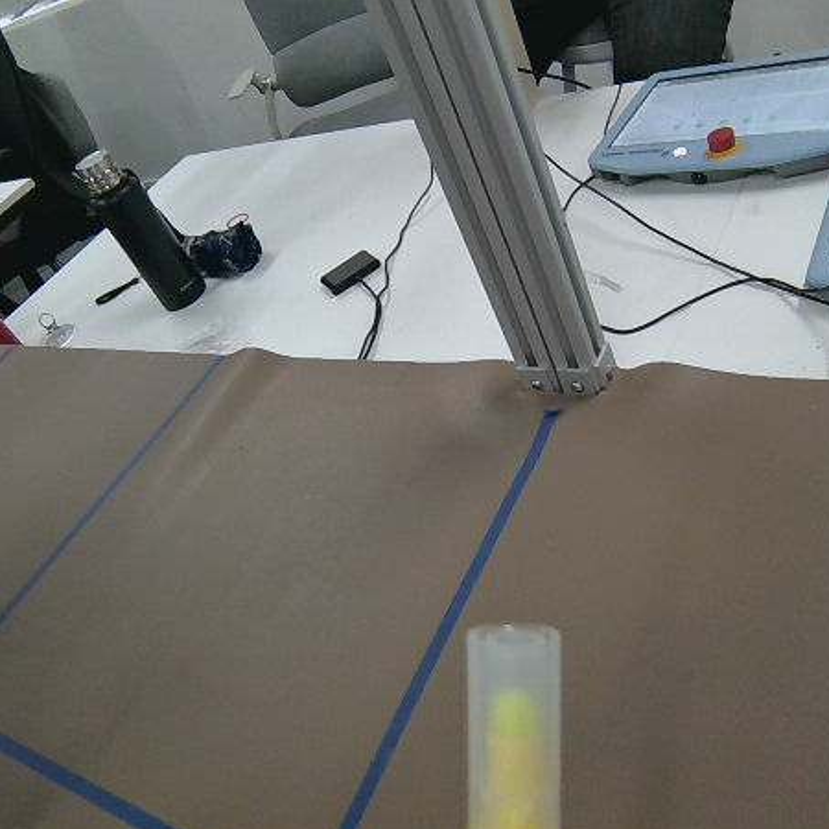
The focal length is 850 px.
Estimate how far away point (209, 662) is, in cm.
57.8
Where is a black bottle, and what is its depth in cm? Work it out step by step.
Pixel: (122, 205)
Edges: (88, 155), (191, 301)
Apparent size = √((191 − 88)² + (301 − 155)²) = 179 px
Actual size ≈ 23.2 cm
Distance from the camera = focal length × actual size / apparent size = 850 × 23.2 / 179 = 110.2 cm
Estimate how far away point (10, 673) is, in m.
0.65
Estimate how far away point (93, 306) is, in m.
1.37
